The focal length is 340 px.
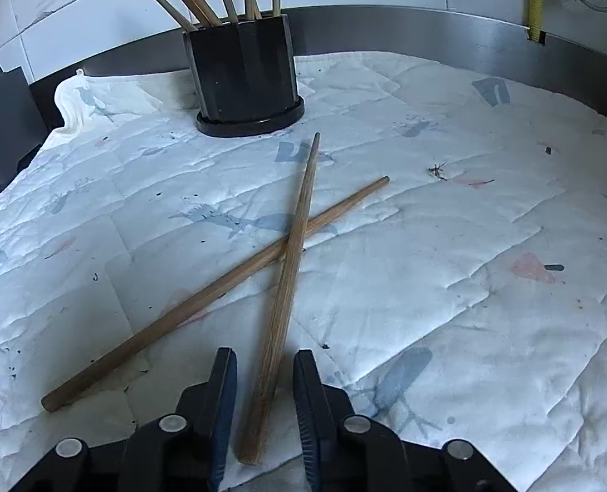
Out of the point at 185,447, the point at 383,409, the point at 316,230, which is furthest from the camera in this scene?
the point at 316,230

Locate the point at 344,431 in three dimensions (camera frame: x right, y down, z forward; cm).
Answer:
(1.0, 4.2, 6.9)

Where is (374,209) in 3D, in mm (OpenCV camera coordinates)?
(43, -22, 202)

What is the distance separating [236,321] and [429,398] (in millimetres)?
87

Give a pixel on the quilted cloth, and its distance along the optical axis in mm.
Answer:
(483, 273), 155 mm

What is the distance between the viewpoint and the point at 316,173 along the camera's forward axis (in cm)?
24.1

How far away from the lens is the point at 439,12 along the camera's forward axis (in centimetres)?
31.3

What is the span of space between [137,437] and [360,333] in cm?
9.7

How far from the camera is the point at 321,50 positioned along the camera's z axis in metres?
0.369

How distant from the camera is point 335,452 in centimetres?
6.6

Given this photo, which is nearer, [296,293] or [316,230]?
[296,293]

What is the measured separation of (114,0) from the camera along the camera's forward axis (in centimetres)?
34.4

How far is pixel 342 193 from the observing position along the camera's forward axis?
0.217m

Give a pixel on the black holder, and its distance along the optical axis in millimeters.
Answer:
(240, 68), 273 millimeters

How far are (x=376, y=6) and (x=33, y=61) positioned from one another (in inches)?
22.14

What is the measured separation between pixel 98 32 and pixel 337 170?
448mm

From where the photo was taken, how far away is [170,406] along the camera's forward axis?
11.5cm

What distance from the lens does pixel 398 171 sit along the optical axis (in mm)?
236

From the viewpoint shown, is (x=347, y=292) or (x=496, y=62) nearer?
(x=347, y=292)
